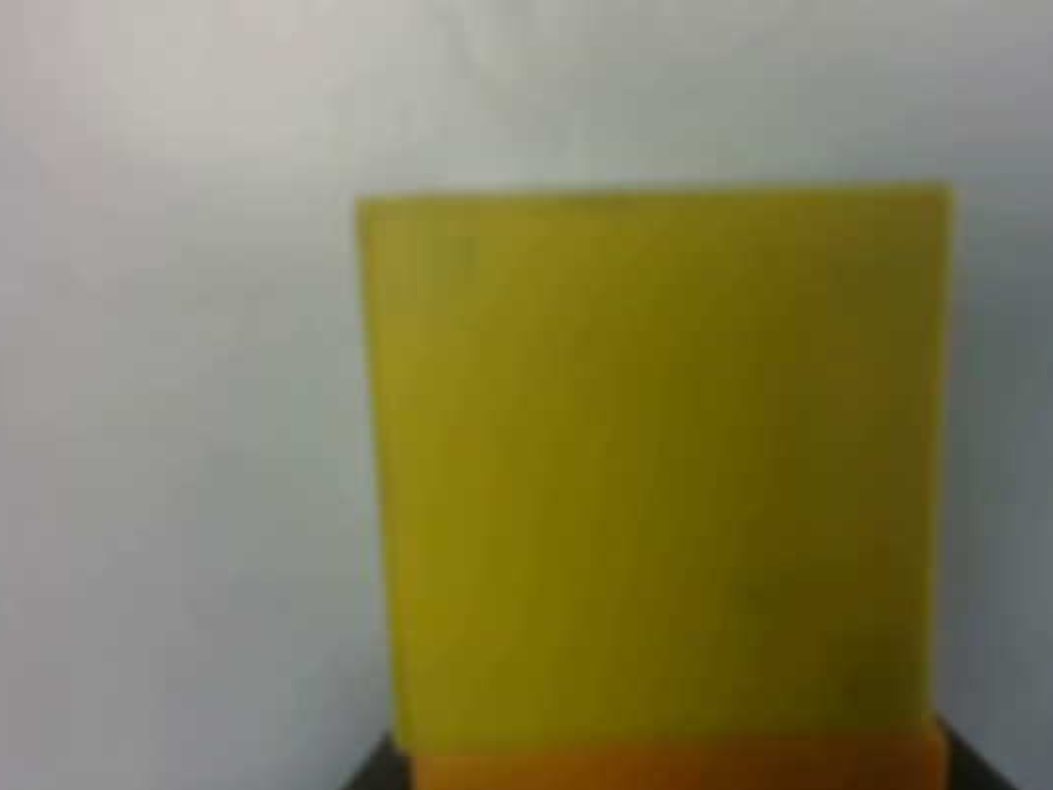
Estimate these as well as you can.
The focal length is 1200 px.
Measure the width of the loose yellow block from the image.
About 0.042 m.
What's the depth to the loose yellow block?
It's 0.090 m away.
